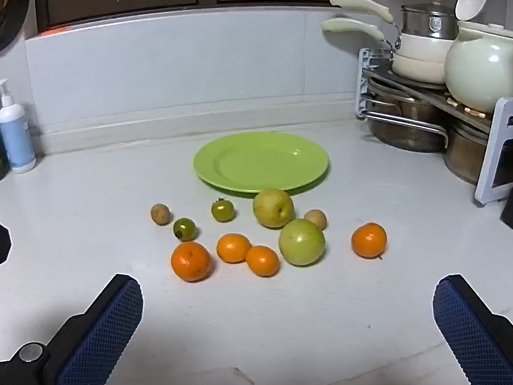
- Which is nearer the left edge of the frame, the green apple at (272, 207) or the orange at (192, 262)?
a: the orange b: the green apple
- a: the orange
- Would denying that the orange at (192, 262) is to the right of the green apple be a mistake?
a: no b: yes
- a: no
